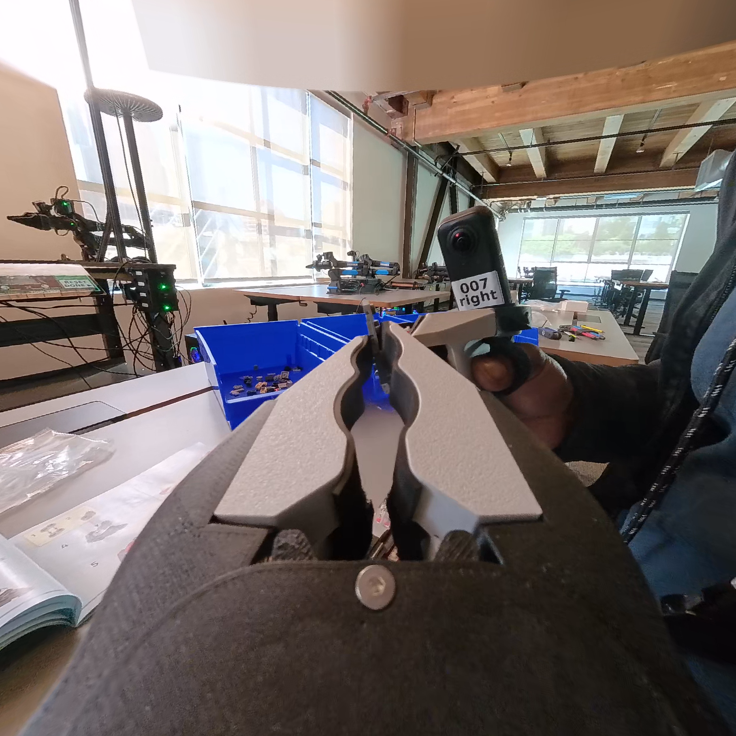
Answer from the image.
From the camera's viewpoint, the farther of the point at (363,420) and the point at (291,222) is the point at (291,222).
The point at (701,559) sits 15 centimetres from the camera.
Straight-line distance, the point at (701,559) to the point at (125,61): 346 centimetres.
